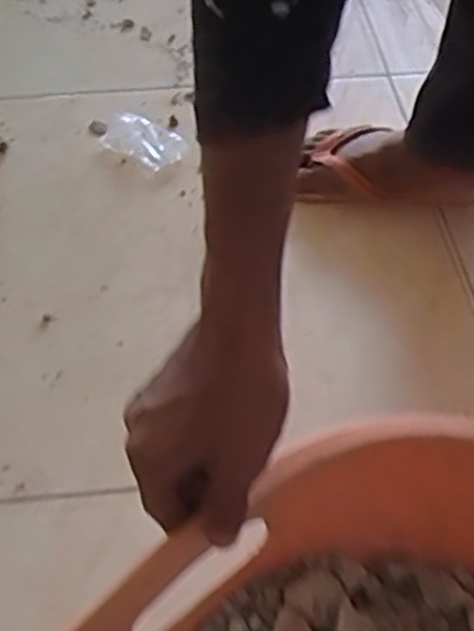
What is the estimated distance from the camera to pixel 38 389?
2.117ft

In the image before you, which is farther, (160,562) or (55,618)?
(55,618)

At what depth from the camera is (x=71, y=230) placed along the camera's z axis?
0.74 metres

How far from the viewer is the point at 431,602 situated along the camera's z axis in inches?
17.52

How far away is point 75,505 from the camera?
1.948 feet

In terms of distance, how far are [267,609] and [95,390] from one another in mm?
294

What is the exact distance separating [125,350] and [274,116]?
0.40 metres

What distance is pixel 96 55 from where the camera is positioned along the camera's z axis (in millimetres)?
902

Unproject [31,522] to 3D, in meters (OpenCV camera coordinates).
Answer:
(-0.163, 0.163, 0.583)

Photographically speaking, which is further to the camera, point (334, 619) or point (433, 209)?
point (433, 209)

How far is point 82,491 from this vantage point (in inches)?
23.63

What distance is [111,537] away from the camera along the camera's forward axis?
22.95 inches

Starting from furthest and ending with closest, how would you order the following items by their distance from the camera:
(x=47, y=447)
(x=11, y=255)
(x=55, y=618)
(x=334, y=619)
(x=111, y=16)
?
1. (x=111, y=16)
2. (x=11, y=255)
3. (x=47, y=447)
4. (x=55, y=618)
5. (x=334, y=619)

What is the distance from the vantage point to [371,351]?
696 mm

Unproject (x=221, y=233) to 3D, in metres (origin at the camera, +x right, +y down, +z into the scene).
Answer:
(-0.007, -0.035, 0.314)

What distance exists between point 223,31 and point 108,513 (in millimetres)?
418

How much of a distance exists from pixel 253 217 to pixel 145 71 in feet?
2.12

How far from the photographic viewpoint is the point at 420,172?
76.0cm

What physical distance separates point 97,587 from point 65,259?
12.20 inches

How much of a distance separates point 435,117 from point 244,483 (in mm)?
487

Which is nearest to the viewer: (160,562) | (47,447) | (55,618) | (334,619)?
(160,562)

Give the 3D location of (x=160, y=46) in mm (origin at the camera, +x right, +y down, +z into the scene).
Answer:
(-99, -349, 929)

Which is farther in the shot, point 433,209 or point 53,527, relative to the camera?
point 433,209
